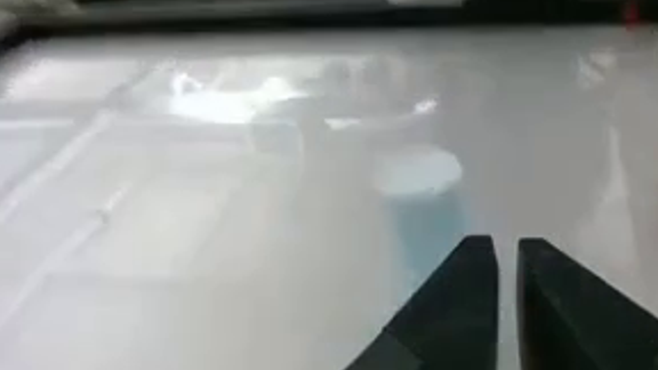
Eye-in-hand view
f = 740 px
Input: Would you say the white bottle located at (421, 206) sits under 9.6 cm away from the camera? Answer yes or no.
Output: No
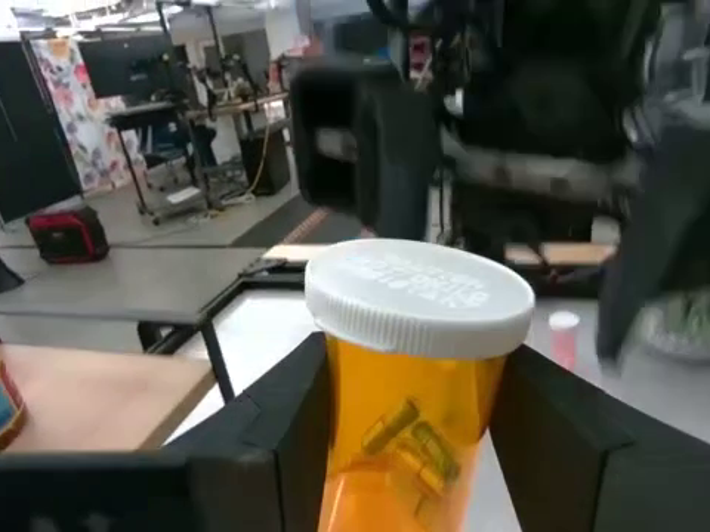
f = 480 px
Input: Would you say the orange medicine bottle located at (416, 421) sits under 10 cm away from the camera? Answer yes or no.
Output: Yes
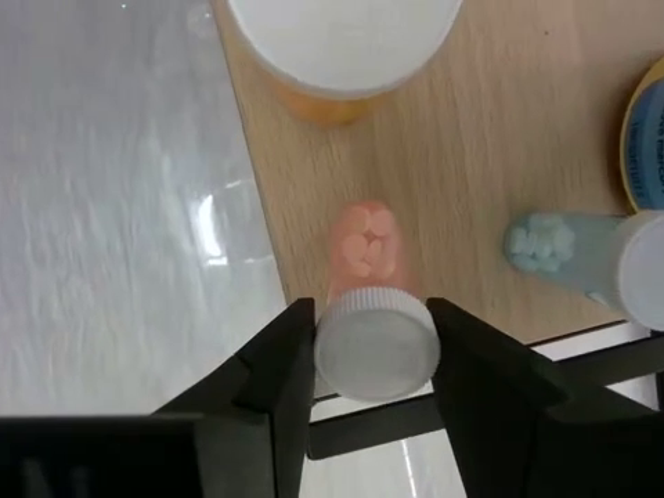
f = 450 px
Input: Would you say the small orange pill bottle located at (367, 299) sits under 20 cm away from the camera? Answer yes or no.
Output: Yes
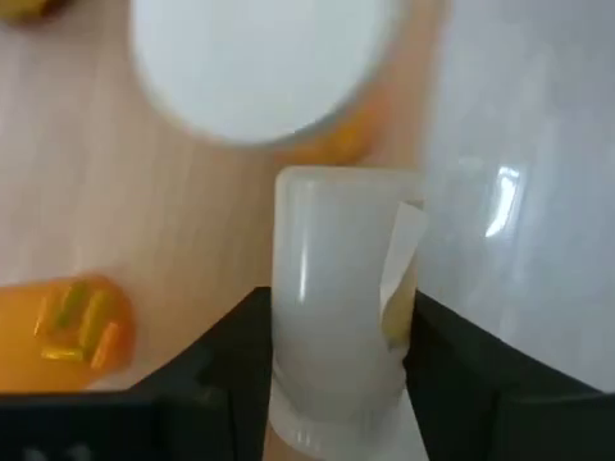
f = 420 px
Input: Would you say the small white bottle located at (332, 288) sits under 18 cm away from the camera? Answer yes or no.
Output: Yes
